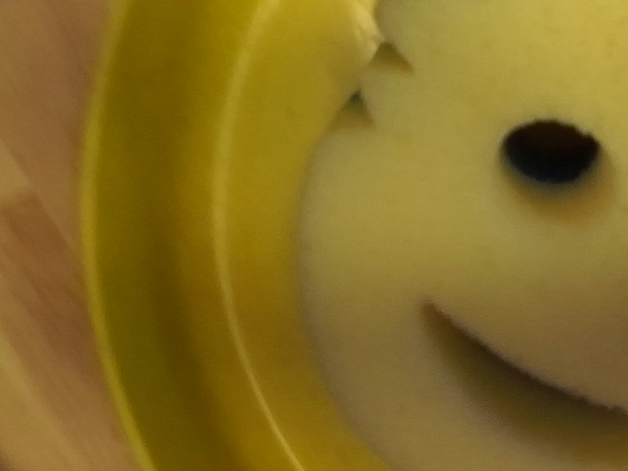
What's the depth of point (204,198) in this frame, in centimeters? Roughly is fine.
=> The range from the camera to point (204,198) is 20 cm.
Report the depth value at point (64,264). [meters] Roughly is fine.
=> Point (64,264) is at a depth of 0.23 m.
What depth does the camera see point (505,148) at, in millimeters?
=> Point (505,148) sits 160 mm from the camera.
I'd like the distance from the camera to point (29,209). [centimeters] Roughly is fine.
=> The z-distance from the camera to point (29,209) is 22 cm.
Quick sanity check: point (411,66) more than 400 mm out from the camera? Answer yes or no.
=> no
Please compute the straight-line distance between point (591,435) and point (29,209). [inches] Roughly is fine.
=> The direct distance between point (591,435) and point (29,209) works out to 5 in.
